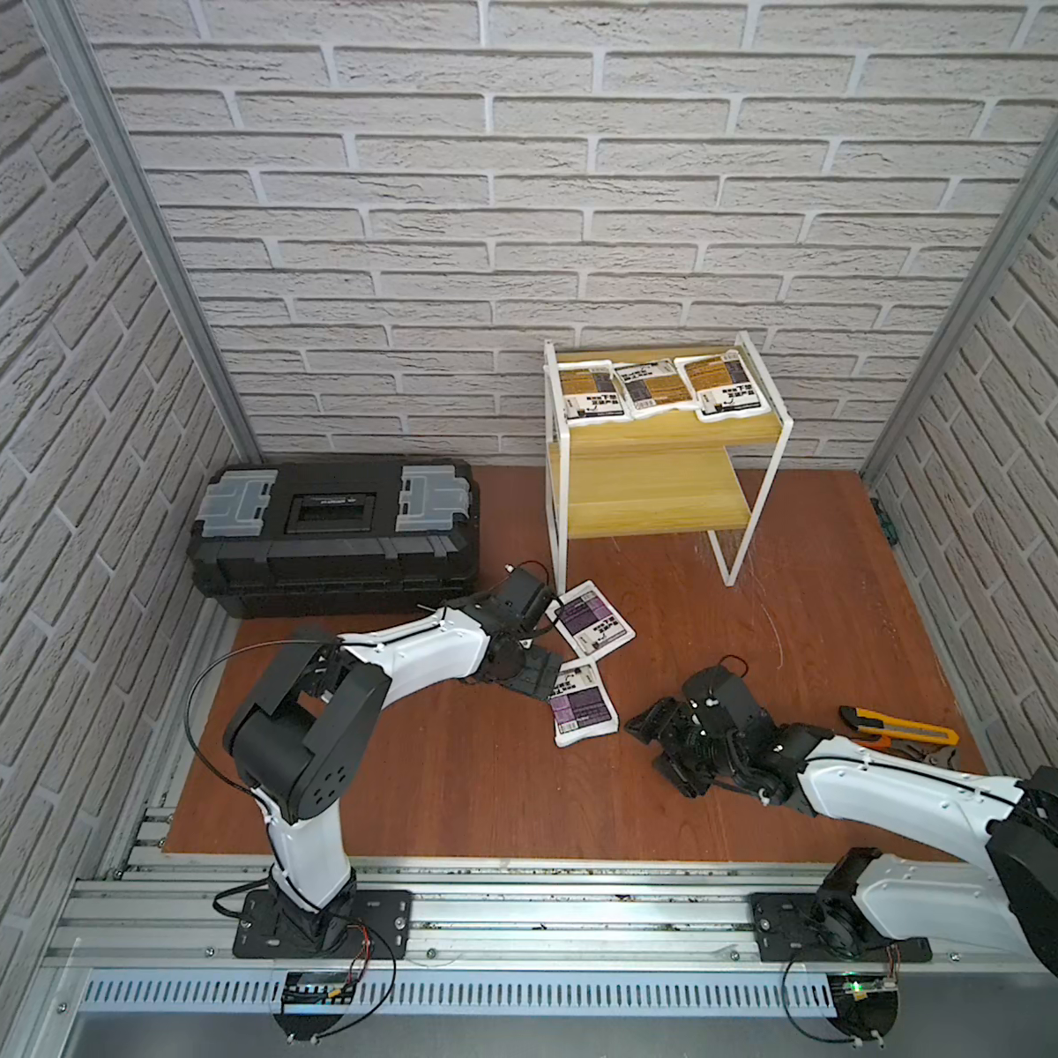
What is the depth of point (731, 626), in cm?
102.2
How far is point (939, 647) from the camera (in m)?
1.061
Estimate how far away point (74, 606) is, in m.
0.760
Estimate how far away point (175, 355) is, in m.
0.986
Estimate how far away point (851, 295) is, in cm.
98.7
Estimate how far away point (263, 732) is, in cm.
49.8
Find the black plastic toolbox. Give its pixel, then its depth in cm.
(269, 537), 90.4 cm
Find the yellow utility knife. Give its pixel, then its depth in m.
(859, 718), 0.907 m
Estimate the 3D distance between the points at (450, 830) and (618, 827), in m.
0.219
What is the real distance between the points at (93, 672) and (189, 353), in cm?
51.5
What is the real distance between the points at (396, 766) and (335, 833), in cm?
28.5
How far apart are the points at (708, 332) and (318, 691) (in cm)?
82.8
